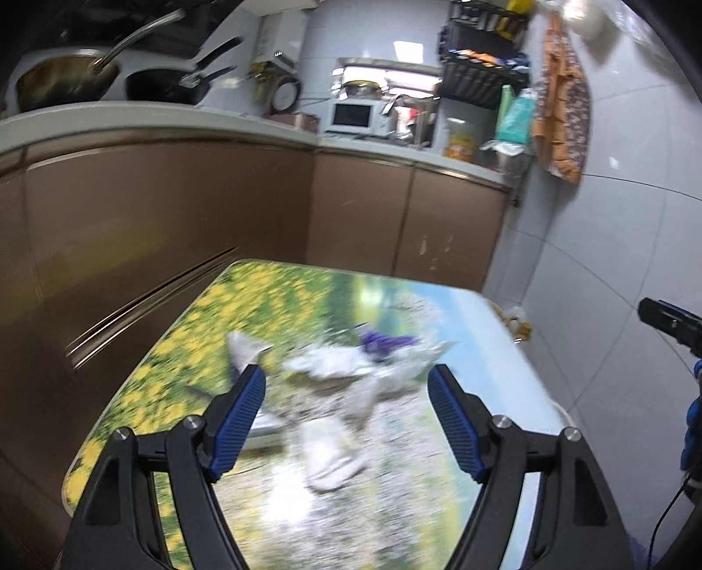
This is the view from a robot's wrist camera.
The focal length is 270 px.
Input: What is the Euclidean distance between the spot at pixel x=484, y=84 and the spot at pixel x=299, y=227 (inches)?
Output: ~47.6in
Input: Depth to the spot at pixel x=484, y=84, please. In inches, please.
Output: ~35.7in
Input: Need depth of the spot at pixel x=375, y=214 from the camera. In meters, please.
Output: ~1.190m
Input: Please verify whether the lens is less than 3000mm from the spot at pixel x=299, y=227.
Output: yes
